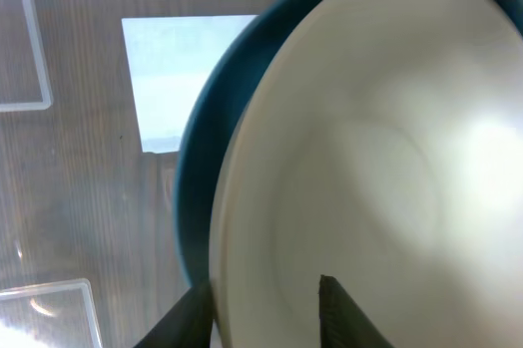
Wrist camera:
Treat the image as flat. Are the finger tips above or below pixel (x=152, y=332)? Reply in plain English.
The finger tips appear above pixel (x=152, y=332) in the image.
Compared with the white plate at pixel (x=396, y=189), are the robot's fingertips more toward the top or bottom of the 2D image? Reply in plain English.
The robot's fingertips are nearer the bottom of the 2D image than the white plate at pixel (x=396, y=189).
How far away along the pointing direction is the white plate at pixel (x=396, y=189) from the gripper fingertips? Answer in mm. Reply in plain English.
92 millimeters from the fingertips.
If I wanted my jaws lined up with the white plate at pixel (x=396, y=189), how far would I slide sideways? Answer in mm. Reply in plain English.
Around 78 millimeters right.
